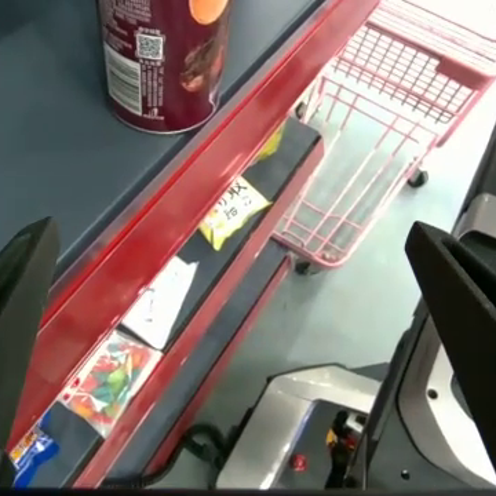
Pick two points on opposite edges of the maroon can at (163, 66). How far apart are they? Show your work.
Physical span ≈ 6.1 cm
Opposite edges: (106, 66), (222, 66)
Apparent span = 222 - 106 = 116 px
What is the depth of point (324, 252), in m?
1.248
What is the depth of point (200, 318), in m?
0.664
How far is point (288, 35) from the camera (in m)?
0.303
